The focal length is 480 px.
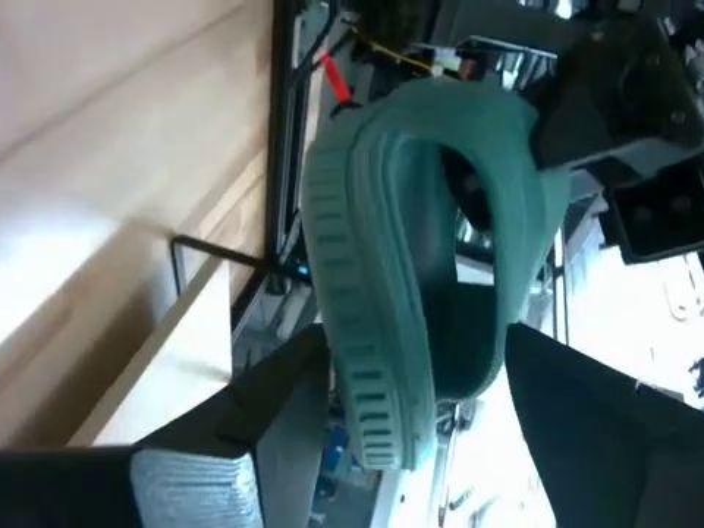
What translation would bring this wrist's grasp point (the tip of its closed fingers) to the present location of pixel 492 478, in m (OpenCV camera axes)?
(1.318, 2.025, 4.356)

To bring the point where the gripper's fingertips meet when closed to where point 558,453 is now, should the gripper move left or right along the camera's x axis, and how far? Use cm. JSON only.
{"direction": "right", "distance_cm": 1.8}

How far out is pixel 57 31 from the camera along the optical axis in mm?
226

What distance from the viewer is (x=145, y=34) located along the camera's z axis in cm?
28.3

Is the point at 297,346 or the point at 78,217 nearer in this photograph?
the point at 297,346

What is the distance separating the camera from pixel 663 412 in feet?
0.213

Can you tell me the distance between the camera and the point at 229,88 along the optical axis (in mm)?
408

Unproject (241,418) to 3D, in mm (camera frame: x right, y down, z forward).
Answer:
(-14, 20, 64)

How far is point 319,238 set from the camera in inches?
3.62

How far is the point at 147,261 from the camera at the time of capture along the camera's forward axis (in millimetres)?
370

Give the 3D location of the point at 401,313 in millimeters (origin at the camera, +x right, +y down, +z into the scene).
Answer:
(10, 10, 93)

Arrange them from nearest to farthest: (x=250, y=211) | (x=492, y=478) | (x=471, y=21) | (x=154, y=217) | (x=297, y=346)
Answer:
(x=297, y=346), (x=154, y=217), (x=471, y=21), (x=250, y=211), (x=492, y=478)

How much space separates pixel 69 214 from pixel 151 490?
0.913 feet

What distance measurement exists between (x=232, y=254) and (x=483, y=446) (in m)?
4.793

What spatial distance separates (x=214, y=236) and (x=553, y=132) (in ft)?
1.244

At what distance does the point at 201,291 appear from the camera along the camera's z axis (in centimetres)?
36.9

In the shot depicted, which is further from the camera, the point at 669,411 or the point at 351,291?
the point at 351,291

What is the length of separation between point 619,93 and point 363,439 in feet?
0.537

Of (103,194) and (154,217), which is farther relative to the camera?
(154,217)

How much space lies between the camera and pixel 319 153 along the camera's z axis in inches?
3.70

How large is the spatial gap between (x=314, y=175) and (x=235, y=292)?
52.7 centimetres

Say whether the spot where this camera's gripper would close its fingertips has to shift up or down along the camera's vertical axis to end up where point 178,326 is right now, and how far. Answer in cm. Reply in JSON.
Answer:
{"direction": "down", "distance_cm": 2.6}

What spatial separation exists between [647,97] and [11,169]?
10.82 inches

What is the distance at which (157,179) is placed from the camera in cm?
34.7

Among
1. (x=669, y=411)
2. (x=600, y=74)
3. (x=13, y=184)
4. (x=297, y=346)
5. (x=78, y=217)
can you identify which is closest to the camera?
(x=669, y=411)

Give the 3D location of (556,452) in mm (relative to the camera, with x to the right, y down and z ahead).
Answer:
(36, 34, 83)

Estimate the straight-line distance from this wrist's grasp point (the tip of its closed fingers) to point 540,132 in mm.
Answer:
96
